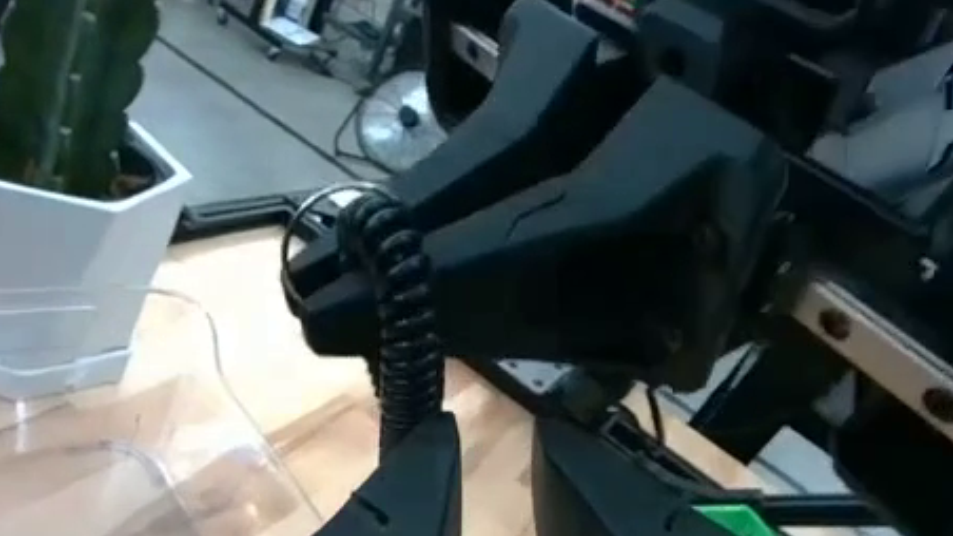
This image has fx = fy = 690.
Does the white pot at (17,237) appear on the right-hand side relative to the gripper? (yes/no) no
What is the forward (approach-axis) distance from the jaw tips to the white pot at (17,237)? The white pot at (17,237): 25 cm.
